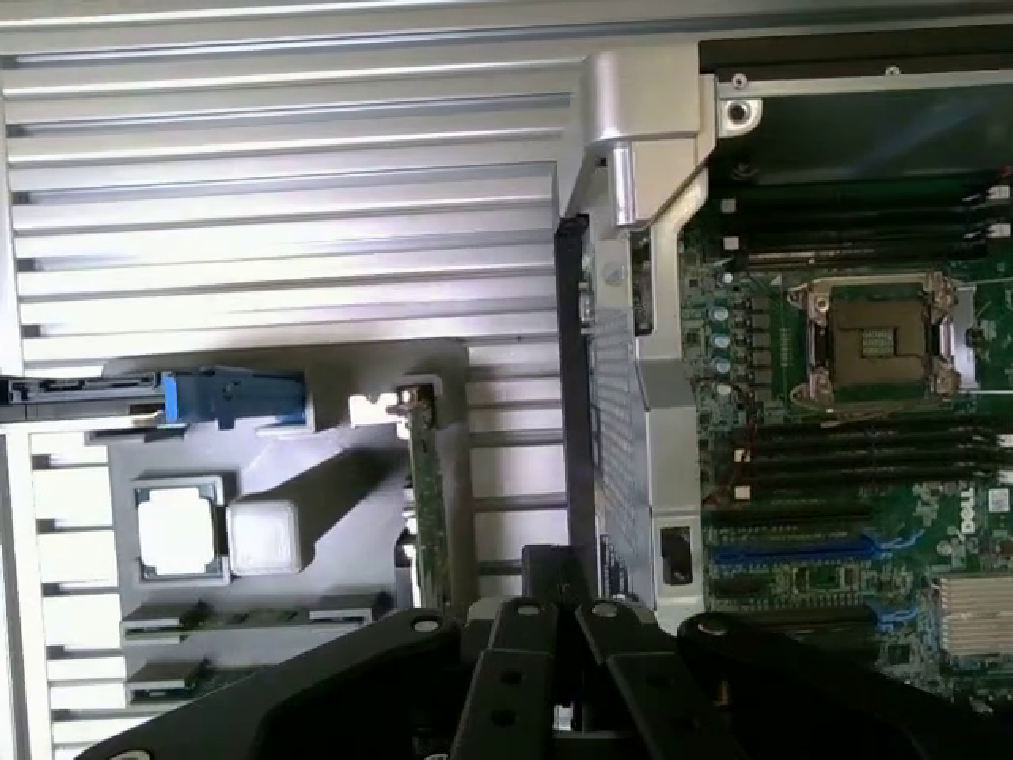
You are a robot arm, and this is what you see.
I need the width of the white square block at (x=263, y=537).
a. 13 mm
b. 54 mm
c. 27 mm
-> c
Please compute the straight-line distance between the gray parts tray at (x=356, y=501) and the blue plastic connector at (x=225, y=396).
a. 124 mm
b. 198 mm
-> a
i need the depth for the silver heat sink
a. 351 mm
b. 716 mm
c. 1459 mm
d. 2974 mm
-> a
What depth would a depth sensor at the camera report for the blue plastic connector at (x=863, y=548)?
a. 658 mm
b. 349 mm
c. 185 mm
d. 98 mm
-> b
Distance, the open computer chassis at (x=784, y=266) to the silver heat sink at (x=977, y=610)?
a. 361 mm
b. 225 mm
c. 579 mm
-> b
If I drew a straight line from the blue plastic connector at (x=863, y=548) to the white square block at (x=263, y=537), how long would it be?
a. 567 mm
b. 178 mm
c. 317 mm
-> c
